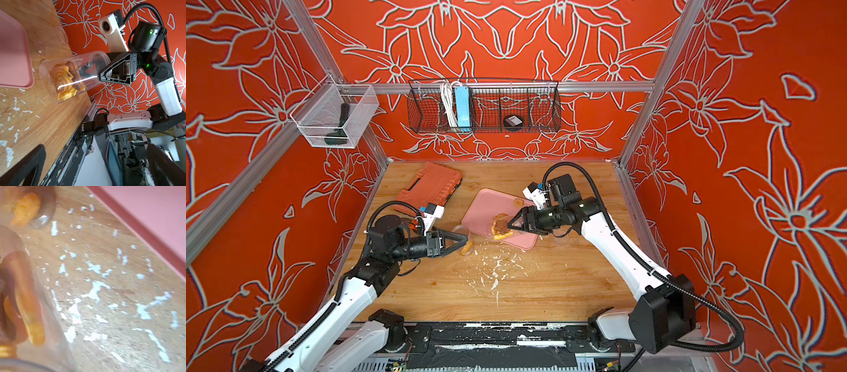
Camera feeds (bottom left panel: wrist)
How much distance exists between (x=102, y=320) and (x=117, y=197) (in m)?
0.135

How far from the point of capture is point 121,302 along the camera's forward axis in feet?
0.992

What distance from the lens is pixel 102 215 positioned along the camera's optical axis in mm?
303

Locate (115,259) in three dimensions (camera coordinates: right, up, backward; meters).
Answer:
(0.022, 0.021, -0.301)

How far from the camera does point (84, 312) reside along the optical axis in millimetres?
322

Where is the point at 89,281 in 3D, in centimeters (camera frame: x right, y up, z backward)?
(-0.7, -0.2, -31.8)

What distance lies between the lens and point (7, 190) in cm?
26.5

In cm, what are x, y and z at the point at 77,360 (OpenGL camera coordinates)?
(-2.3, -9.8, -33.2)

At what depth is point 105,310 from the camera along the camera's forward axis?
311 millimetres

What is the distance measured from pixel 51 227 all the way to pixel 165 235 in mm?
135

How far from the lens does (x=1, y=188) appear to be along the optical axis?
0.239 metres

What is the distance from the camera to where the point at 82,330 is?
0.325 m

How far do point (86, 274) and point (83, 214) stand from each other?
7.2 cm

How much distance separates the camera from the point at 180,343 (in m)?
0.282

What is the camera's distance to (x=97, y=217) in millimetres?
307
